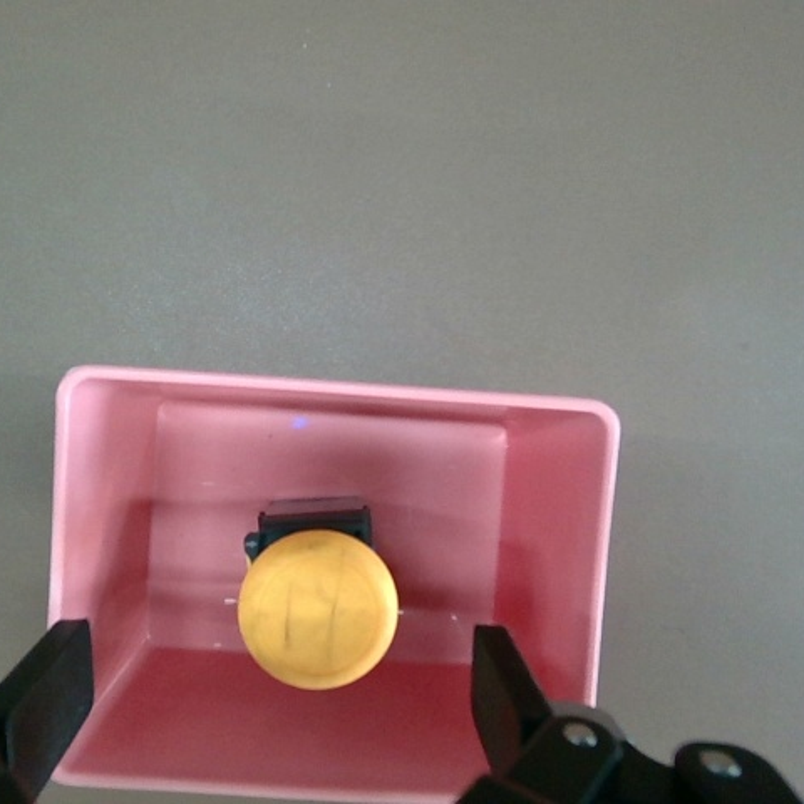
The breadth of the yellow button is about 38 millimeters.
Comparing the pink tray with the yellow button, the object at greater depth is the pink tray.
